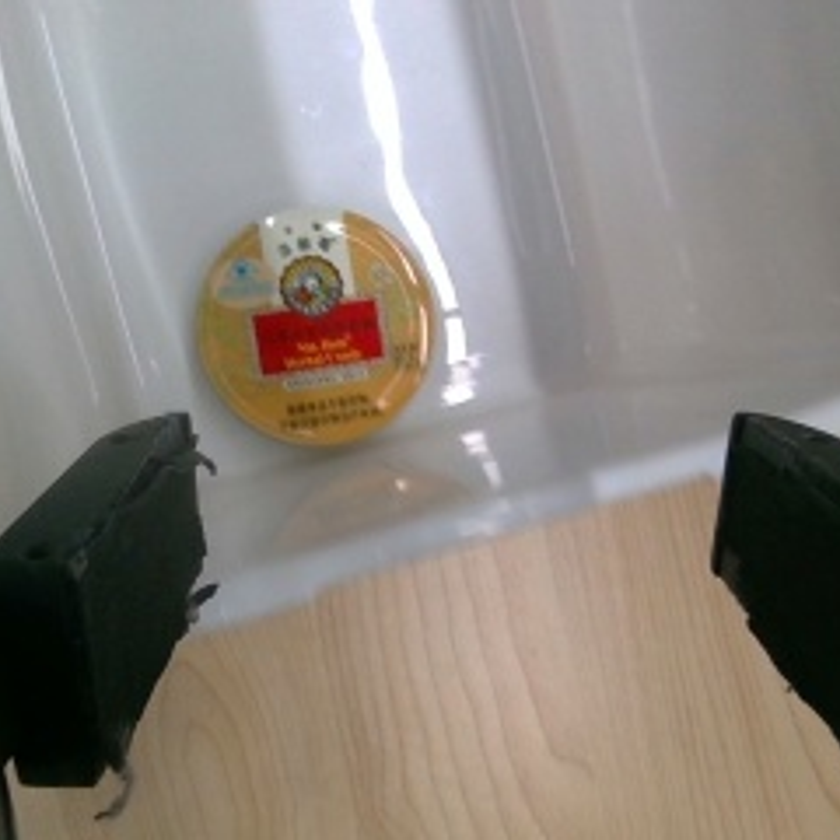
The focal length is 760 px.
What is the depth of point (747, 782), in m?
0.278
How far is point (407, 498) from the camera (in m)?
0.251
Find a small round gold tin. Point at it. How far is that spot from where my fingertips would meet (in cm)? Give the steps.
Where the fingertips would meet: at (457, 463), depth ≈ 11.2 cm
Small round gold tin: at (323, 327), depth ≈ 23.1 cm
Ahead = object depth - fingertip depth = 23.1 - 11.2 = 11.9 cm
Right of the fingertips ≈ -3.1 cm
Down from the fingertips ≈ -3.4 cm
Total distance = sqrt(ahead^2 + right^2 + down^2) = sqrt(11.9^2 + (-3.1)^2 + (-3.4)^2) = 12.8 cm
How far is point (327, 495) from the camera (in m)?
0.245
